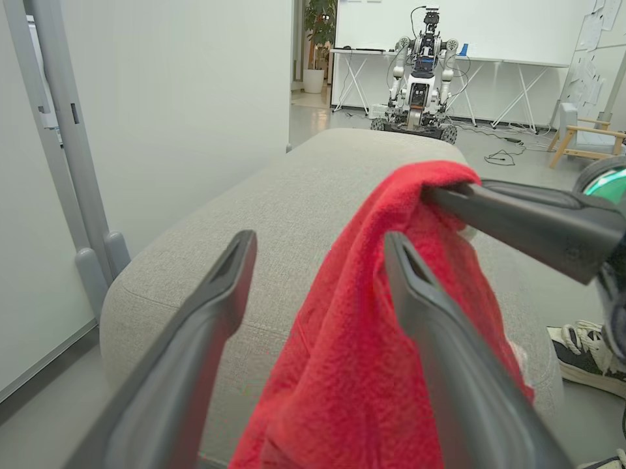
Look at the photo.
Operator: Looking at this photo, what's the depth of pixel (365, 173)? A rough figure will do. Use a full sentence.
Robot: Pixel (365, 173) sits 26 in from the camera.
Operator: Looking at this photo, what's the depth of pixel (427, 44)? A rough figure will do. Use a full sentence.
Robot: Pixel (427, 44) sits 82 in from the camera.
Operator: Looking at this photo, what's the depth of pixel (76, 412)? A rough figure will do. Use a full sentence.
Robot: Pixel (76, 412) sits 22 in from the camera.
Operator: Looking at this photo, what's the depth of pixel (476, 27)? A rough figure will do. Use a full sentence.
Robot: Pixel (476, 27) sits 113 in from the camera.
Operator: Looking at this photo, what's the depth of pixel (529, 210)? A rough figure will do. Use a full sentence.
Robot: Pixel (529, 210) sits 5 in from the camera.
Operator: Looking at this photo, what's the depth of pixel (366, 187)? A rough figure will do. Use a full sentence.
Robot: Pixel (366, 187) sits 23 in from the camera.
